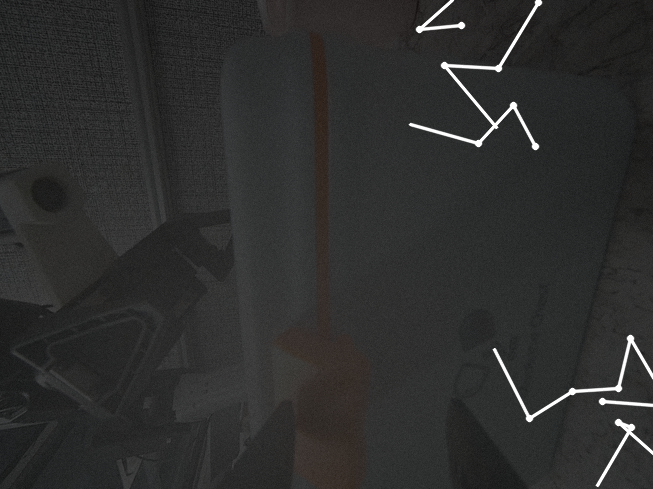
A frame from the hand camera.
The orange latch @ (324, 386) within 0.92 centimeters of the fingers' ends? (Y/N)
N.

